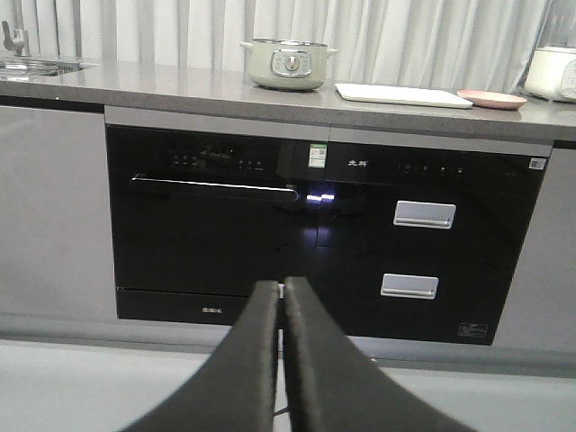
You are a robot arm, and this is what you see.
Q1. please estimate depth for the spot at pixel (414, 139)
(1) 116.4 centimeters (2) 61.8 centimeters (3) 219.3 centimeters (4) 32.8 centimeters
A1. 1

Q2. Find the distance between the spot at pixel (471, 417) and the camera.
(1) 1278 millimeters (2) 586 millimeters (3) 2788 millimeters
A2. 1

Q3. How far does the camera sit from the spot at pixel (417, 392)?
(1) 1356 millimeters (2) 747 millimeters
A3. 1

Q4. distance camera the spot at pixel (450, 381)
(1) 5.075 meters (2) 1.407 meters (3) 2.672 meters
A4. 2

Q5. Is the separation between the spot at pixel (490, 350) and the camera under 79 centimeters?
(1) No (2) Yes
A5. 1

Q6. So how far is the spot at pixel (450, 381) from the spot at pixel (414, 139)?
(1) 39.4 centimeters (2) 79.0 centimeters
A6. 2

